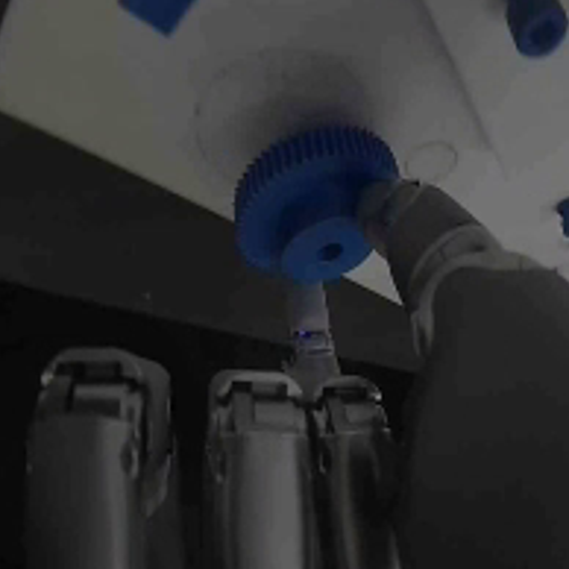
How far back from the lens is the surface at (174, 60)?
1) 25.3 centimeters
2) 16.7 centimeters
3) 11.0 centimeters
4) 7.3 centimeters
3
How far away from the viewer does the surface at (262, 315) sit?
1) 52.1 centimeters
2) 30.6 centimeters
2
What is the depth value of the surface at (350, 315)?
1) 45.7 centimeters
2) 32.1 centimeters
2
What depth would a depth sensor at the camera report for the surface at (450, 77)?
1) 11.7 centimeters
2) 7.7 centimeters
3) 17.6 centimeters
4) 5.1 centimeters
1
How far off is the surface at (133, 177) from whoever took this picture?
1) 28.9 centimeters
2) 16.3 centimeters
2
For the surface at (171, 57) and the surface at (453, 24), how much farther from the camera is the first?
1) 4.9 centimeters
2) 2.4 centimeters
2
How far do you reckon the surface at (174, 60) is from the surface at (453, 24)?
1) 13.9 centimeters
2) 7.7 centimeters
2
